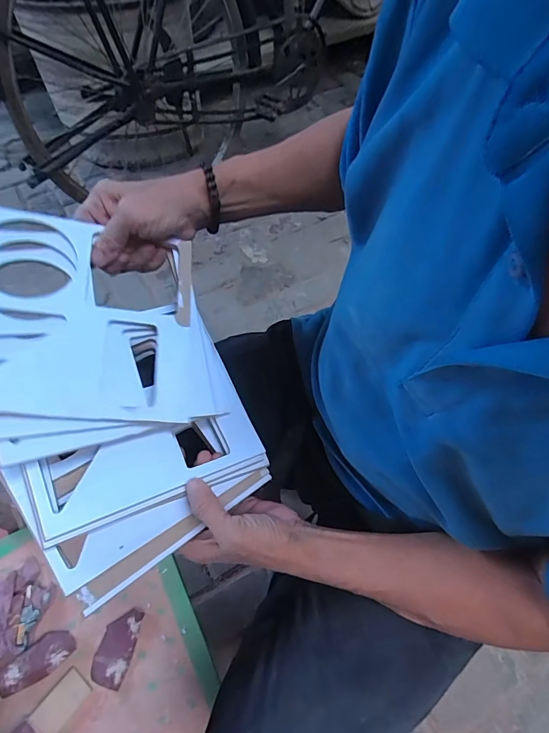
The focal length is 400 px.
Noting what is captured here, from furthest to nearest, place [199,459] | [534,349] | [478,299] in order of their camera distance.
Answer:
1. [199,459]
2. [478,299]
3. [534,349]

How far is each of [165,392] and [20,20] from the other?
1481 millimetres

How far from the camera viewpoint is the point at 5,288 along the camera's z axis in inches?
14.61

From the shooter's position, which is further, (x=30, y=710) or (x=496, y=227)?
(x=30, y=710)

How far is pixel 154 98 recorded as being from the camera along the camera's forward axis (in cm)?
123.1

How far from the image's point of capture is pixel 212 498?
1.083 ft

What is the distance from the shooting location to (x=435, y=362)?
243mm

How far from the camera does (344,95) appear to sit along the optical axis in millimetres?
2010

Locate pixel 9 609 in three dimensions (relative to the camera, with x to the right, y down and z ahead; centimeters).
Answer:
(-37.8, 34.8, 50.2)

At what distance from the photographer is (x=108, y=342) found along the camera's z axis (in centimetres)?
38.1

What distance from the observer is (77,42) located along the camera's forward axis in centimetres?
123.1

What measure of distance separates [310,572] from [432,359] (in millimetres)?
214

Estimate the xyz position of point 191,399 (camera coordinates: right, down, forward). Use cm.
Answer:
(-8.2, 3.6, 37.9)

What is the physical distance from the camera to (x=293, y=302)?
4.029 feet

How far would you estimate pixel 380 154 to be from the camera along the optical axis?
0.884 ft

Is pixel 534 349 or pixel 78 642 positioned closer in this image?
pixel 534 349

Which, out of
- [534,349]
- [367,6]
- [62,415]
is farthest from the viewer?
[367,6]

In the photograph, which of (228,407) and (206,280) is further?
(206,280)

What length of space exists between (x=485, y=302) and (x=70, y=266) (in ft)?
1.199

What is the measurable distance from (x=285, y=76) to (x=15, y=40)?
78.1 cm

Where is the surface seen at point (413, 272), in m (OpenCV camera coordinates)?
(0.079, -0.050, 0.249)

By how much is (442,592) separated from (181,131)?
1.690 m

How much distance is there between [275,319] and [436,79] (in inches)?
37.97
